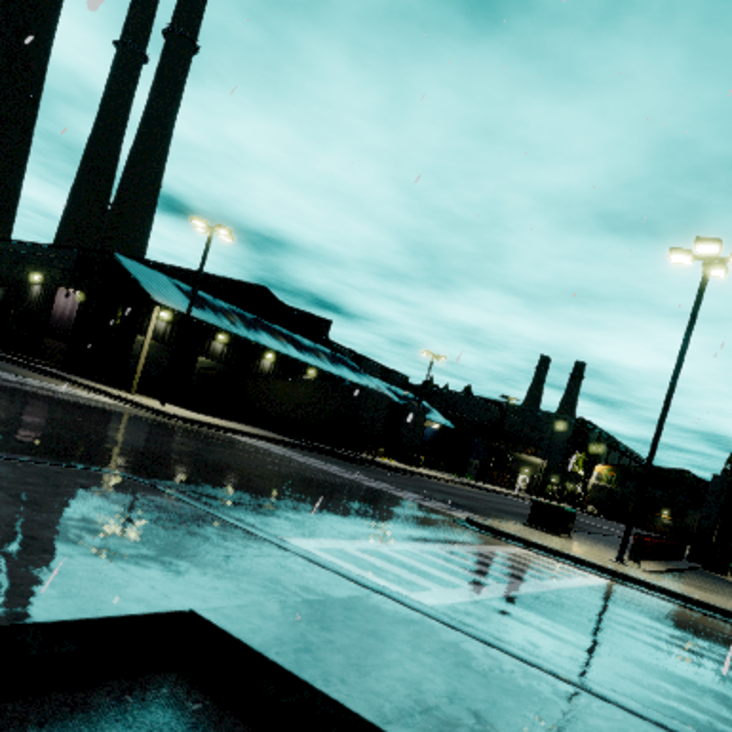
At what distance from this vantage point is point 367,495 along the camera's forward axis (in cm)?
1962

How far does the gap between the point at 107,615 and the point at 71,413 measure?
1653cm

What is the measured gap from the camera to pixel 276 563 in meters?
6.54

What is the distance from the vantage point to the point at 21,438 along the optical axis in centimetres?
1190

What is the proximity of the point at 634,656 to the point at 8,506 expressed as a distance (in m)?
7.83

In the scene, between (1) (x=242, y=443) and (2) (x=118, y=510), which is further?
(1) (x=242, y=443)

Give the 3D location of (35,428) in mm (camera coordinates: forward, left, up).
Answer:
(13646, 7129, -1503)

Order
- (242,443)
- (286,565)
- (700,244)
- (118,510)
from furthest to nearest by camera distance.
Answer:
1. (242,443)
2. (700,244)
3. (118,510)
4. (286,565)

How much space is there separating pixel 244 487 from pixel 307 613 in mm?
8725

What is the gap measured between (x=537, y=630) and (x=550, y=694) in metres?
3.34

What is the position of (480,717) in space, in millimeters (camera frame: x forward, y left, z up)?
(3816, -783, -2432)

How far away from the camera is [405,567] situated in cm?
957

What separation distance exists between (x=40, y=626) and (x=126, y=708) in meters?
0.75

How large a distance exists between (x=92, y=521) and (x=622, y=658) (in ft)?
22.1

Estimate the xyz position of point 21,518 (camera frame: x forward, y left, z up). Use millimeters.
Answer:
(5731, 3188, -1466)

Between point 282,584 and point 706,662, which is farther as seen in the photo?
point 706,662

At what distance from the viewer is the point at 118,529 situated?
6.23 meters

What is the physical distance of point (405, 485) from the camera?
97.4 feet

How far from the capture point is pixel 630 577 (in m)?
15.2

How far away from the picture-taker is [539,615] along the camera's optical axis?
8704 millimetres

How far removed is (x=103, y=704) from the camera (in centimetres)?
369

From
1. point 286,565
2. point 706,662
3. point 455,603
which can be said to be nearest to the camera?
point 286,565
